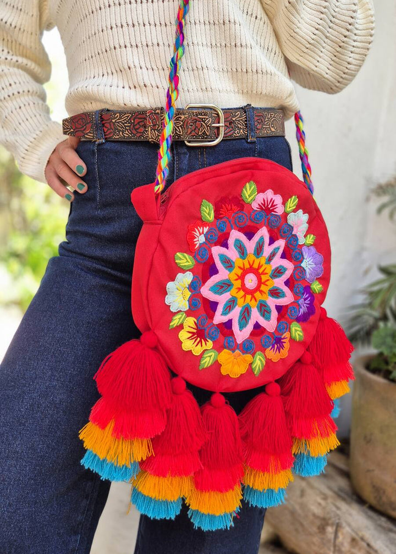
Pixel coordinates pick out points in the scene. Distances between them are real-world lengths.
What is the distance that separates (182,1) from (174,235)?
38cm

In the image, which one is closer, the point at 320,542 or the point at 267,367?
the point at 267,367

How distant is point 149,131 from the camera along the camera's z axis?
790 mm

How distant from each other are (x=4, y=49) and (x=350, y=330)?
1.47 m

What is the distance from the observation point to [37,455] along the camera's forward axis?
2.49ft

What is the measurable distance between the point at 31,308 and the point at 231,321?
0.37m

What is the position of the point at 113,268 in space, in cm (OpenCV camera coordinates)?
(-15, -2, 85)

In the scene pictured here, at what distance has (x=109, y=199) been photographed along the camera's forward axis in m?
0.84

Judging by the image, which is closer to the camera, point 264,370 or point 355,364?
point 264,370

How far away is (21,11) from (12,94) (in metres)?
0.17

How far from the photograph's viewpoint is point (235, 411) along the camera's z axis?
87 cm

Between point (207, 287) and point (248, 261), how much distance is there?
0.29ft

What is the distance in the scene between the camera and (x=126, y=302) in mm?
859

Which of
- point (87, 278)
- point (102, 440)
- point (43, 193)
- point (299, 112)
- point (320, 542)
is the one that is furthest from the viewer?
point (43, 193)

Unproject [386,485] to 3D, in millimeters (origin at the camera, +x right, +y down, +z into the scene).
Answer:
(576, 638, 1426)

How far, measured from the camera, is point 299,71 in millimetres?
1010

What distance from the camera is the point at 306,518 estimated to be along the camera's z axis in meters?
1.55

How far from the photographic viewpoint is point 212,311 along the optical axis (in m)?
0.76

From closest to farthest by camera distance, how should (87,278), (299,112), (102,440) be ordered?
1. (102,440)
2. (87,278)
3. (299,112)

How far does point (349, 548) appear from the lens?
4.55 ft

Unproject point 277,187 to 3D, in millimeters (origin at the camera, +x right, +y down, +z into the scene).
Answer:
(136, -153, 796)

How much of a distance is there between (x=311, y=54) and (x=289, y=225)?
370 millimetres

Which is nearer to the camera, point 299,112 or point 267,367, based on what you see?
point 267,367
